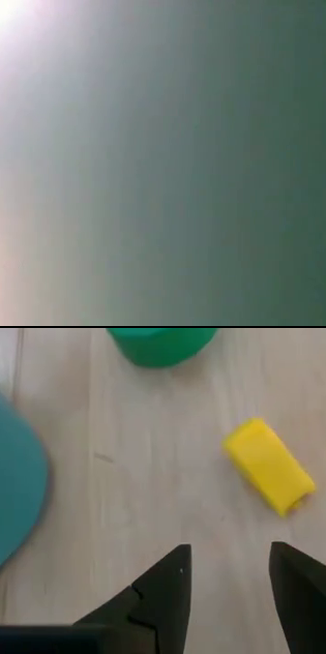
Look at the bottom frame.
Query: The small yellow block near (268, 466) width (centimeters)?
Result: 1.9
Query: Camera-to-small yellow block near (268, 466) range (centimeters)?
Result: 12.7
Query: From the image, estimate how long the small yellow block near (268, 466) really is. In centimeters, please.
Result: 3.7
